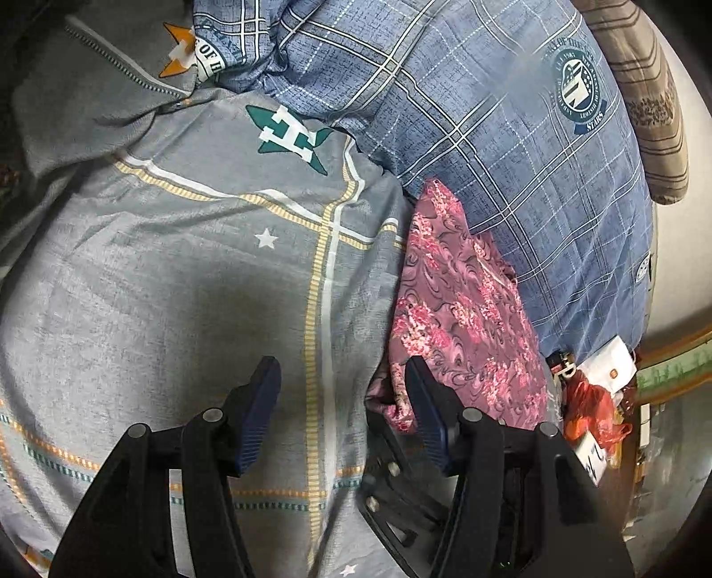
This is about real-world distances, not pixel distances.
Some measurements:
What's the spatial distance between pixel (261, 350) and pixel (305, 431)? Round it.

6 cm

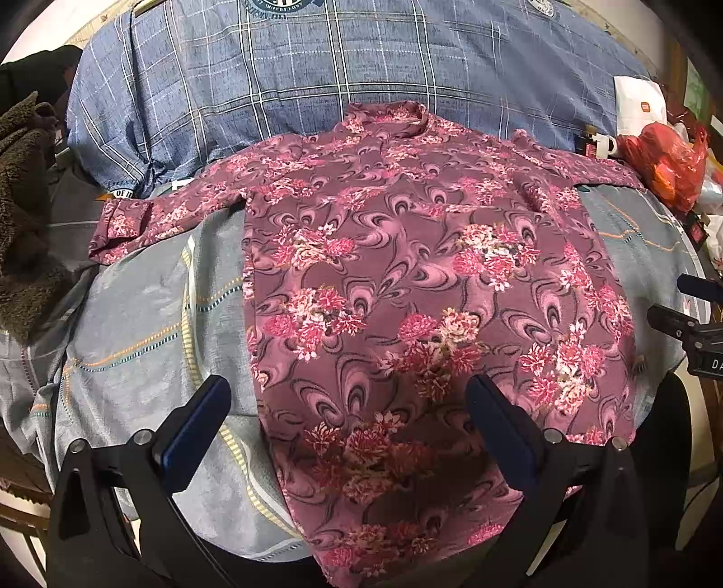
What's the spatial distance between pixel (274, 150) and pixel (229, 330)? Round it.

28 cm

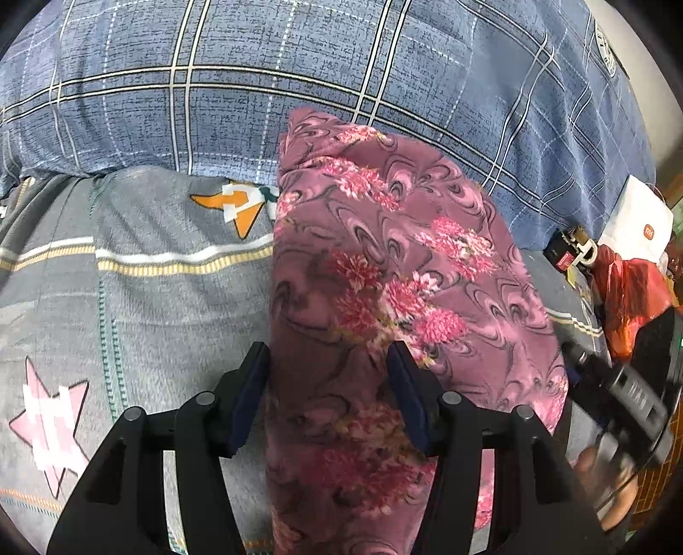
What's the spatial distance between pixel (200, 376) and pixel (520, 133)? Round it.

36 cm

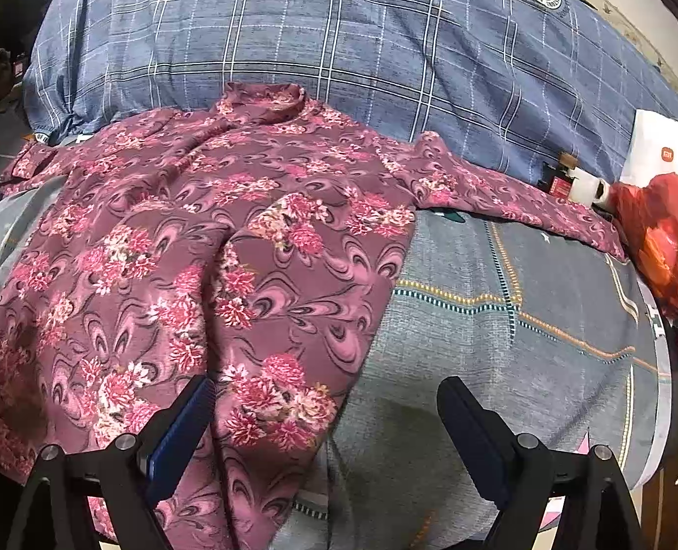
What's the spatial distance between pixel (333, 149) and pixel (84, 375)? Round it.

34 cm

